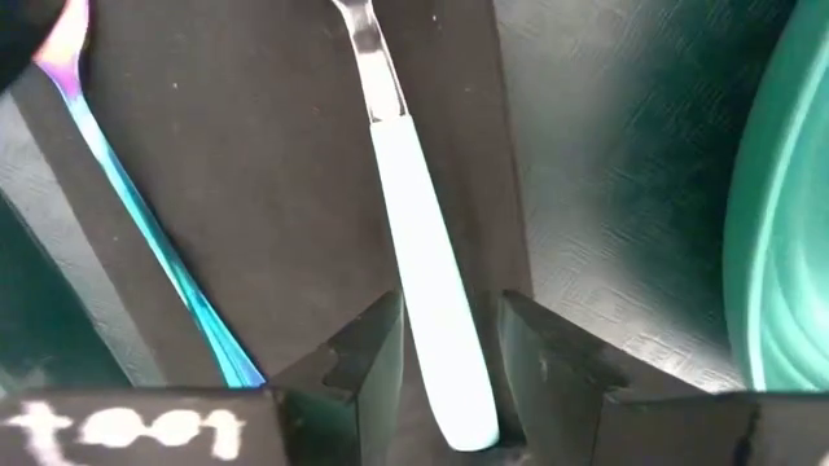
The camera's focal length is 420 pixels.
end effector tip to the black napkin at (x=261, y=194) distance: 6.3 cm
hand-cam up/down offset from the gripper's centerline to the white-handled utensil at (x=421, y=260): Up 0.9 cm
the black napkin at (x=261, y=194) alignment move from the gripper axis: Left 5.4 cm; up 2.6 cm
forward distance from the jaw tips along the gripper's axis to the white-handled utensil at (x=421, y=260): 1.3 cm
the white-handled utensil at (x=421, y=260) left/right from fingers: Left 0.9 cm
